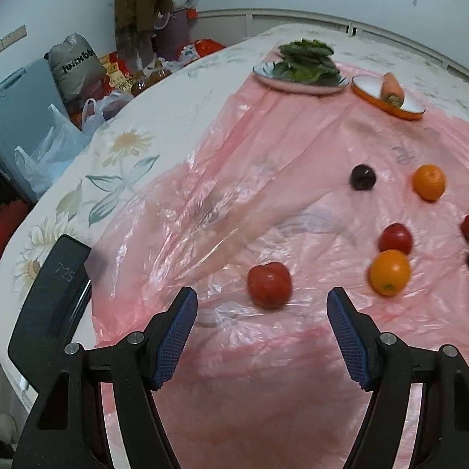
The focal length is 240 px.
To fit around the red fruit, the fingers should spread 3 cm.
Comparing how far the dark plum and the pink plastic sheet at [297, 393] are from the camera, the farther is the dark plum.
The range from the camera to the red fruit is 15 cm.
